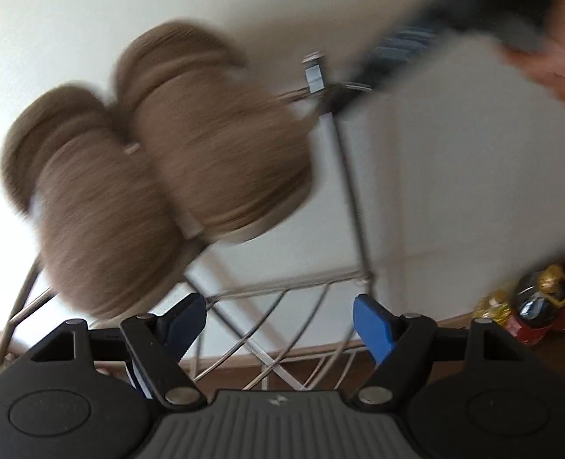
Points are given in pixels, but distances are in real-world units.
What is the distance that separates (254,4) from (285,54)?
76 mm

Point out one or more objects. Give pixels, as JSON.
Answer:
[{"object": "chrome wire rack", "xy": [350, 183]}]

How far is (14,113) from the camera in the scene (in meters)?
0.39

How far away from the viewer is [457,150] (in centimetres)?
46.1

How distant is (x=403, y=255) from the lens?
654mm

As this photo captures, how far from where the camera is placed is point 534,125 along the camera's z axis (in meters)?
0.41

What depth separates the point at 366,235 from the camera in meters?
0.61

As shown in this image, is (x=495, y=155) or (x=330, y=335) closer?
(x=495, y=155)

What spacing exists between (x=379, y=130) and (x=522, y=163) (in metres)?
0.30

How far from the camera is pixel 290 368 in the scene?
0.98m

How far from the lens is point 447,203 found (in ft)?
1.79

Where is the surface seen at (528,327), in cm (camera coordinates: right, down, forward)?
(60.8, 24.5, 61.4)

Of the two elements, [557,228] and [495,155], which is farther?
[557,228]

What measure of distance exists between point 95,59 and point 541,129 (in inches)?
28.04

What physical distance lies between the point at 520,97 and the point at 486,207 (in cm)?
23.6

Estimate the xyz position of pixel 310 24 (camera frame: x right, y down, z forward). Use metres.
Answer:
(0.034, -0.247, 0.339)

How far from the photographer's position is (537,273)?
604 mm

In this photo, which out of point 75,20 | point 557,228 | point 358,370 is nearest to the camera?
point 75,20
